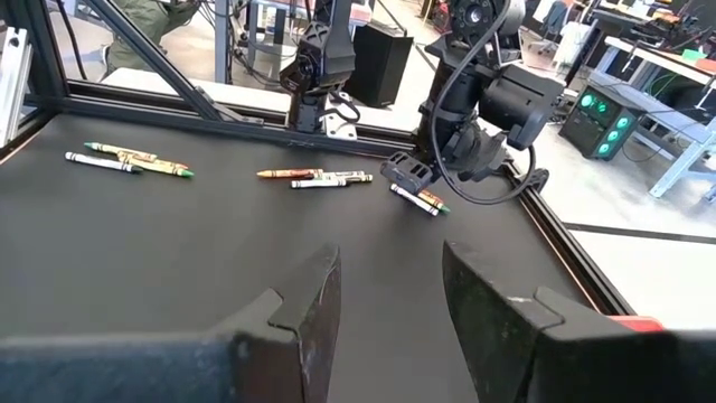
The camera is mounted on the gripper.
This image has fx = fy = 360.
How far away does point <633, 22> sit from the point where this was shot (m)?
~3.11 m
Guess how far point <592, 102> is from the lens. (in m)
~2.99 m
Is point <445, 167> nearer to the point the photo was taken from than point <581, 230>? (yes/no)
yes
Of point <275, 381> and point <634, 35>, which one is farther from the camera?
point <634, 35>
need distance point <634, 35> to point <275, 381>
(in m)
~4.17 m
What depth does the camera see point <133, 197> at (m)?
~0.42 m
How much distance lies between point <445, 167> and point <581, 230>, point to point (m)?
~2.02 m
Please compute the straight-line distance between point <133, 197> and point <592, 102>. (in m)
~3.48 m
